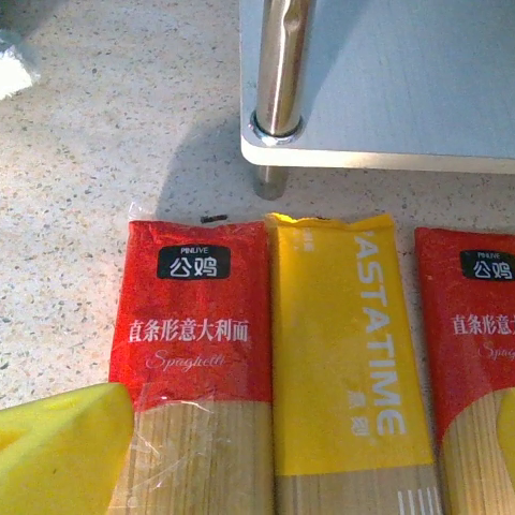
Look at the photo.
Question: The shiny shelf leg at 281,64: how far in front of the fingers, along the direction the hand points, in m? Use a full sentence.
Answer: Projected onto the approach axis, the distance from the fingertips to the shiny shelf leg at 281,64 comes to 0.145 metres.

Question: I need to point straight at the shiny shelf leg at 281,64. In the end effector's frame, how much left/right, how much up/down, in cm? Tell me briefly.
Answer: Move the gripper 1.6 centimetres left and 6.4 centimetres up.

